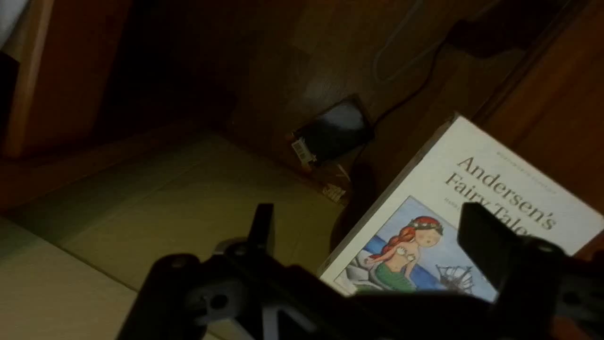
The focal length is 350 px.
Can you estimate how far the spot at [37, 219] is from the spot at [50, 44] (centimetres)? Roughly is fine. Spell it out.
Twenty-two centimetres.
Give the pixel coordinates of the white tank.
Not in frame.
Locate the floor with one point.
[326, 70]
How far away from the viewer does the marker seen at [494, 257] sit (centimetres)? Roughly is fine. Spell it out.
Not in this picture.
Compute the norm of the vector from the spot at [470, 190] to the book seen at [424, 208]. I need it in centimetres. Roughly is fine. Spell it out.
Four centimetres.
